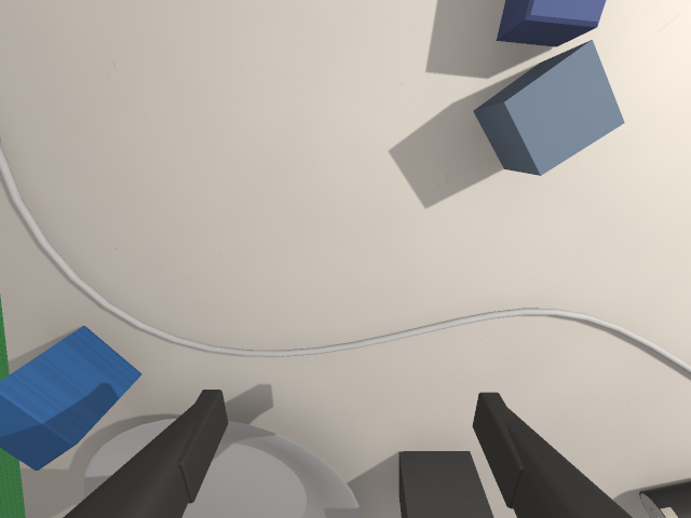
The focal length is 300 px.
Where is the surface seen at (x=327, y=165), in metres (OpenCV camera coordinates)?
(-0.010, -0.052, 0.167)

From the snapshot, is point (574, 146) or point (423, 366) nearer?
point (574, 146)

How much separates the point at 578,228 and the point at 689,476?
0.25 metres

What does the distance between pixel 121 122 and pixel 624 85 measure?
25.8 cm

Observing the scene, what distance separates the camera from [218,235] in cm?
18.5

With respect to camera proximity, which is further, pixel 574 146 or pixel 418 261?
pixel 418 261

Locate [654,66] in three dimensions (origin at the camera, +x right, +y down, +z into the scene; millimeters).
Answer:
(148, -92, 145)

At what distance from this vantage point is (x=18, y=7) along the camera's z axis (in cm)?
14.7

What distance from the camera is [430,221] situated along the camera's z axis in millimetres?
176

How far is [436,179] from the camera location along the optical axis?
168mm

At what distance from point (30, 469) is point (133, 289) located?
0.755ft

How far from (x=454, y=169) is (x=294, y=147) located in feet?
0.29

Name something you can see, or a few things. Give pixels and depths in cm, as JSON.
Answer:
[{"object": "cube", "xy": [441, 486], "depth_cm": 21.8}, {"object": "block", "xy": [551, 111], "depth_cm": 12.2}, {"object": "plate", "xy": [244, 476], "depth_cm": 25.6}]

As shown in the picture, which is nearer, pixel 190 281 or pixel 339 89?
pixel 339 89

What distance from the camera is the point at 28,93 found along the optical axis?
6.31 inches

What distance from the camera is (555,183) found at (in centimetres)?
16.6

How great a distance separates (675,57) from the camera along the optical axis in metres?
0.14

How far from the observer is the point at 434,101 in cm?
15.4
